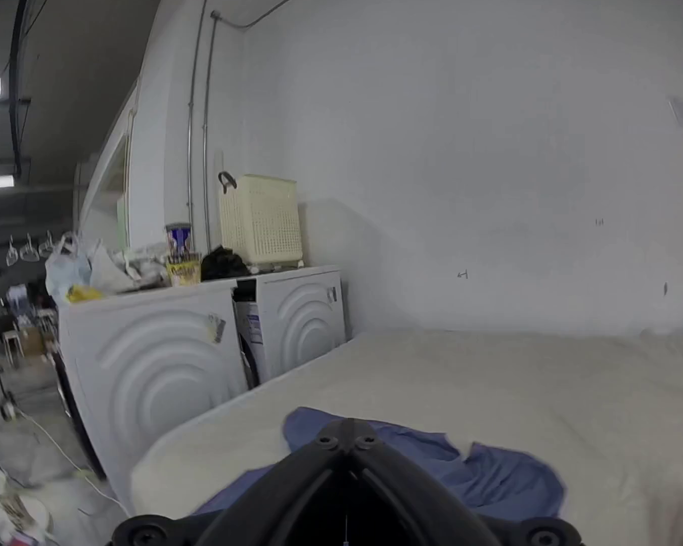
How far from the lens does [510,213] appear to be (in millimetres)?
1102

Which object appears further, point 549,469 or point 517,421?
point 517,421

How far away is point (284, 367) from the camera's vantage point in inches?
42.03

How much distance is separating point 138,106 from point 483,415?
313.1cm

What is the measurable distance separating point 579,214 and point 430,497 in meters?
1.345

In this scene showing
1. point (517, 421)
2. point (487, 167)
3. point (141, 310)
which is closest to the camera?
point (517, 421)

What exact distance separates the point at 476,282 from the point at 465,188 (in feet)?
1.416

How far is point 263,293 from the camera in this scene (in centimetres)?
101.4

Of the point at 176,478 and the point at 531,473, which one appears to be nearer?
the point at 531,473

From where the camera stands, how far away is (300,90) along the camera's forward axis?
169.4cm

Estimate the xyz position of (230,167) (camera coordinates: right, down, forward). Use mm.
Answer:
(-814, -791, 1941)

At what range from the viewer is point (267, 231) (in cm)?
138.6

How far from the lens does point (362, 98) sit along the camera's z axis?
1455mm

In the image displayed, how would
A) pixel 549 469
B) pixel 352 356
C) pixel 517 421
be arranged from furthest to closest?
1. pixel 352 356
2. pixel 517 421
3. pixel 549 469

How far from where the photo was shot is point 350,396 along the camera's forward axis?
27.22 inches

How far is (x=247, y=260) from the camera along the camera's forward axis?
1320 mm

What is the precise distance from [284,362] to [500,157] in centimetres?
128.1

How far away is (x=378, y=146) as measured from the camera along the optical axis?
56.35 inches

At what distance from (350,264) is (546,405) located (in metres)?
1.227

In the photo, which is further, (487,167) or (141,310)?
(487,167)

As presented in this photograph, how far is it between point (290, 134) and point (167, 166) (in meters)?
0.830

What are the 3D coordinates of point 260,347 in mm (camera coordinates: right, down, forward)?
(-299, 274, 1006)

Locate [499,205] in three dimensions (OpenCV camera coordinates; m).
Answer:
(0.695, -0.309, 1.127)
